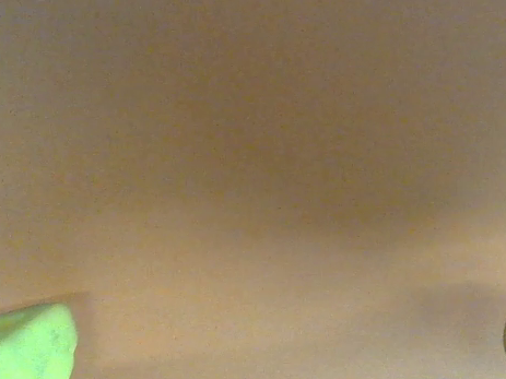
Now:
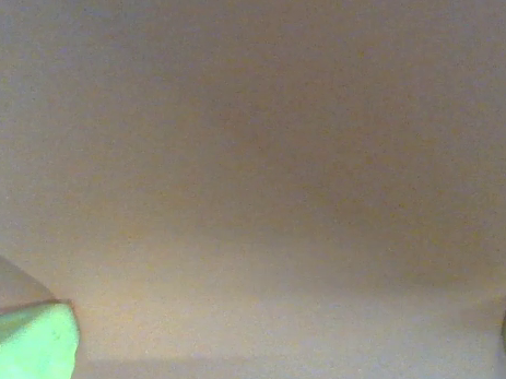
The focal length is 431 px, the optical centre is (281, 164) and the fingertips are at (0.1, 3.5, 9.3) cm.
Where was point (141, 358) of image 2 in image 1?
[136, 357]
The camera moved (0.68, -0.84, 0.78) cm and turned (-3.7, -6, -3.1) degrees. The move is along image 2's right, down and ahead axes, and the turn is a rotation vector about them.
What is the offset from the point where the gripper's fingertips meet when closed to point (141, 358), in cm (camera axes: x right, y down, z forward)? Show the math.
In image 1: (136, 357)
Lens distortion: small
Without the rotation = (136, 357) rotated by (3.7, 6, 3.1) degrees = (179, 313)
Parallax in y = 313 - 358 = -45 px
Pixels from centre = 313 - 164 = 149 px
Depth = (focal length * move down - pixels from centre * move ahead) / parallax = (431 * (-0.84) - 149 * 0.78) / (-45) = (-362.04 - 116.22) / (-45) = -478.26 / (-45) = 10.6 cm
Right of the camera = (x - centre x) * depth / focal length = (141 - 281) * 10.6 / 431 = -3.4 cm
Down from the camera = (y - centre y) * depth / focal length = (358 - 164) * 10.6 / 431 = 4.8 cm
Offset = (right, down, depth) - fingertips = (-3.4, 4.8, 10.6) - (0.1, 3.5, 9.3) = (-3.5, 1.3, 1.3) cm
Between the fingers? maybe
